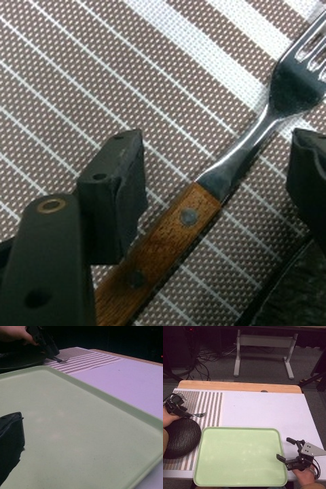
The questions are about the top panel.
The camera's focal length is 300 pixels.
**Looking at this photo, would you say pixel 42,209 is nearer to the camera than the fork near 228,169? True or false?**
True.

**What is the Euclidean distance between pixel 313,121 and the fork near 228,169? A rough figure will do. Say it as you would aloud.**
Four centimetres.

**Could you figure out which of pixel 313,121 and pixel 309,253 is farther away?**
Pixel 313,121.

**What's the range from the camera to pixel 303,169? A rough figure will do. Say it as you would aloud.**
Nine centimetres.

